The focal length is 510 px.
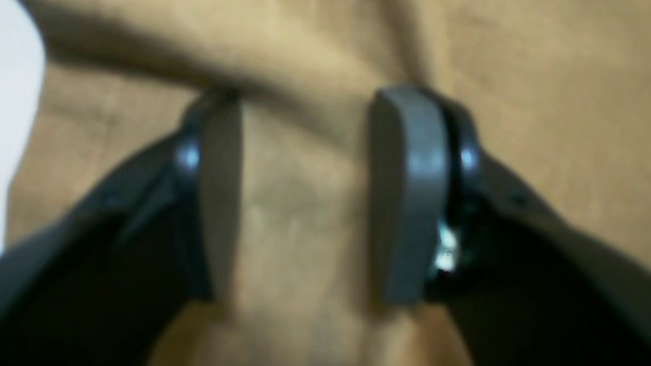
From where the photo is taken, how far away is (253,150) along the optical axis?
0.12 metres

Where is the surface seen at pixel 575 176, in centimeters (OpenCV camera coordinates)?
(6.2, -0.2, 12.6)

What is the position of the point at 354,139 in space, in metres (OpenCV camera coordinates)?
(0.007, -0.010, 0.120)

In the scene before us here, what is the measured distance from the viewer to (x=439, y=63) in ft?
0.39

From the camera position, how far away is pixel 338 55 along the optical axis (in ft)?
0.39

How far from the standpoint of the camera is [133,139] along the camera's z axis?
0.12 metres

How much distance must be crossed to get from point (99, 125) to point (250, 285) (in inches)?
2.10

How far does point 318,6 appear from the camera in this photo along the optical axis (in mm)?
118

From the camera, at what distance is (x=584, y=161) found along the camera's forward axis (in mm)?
126

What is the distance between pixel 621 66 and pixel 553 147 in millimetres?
26

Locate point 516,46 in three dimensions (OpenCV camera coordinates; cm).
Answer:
(4.7, -3.4, 12.4)

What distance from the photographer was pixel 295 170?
0.401 feet

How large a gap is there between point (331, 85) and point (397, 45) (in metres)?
0.02

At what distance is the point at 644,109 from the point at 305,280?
0.308 feet

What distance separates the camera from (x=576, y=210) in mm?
127

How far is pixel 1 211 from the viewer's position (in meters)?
0.13
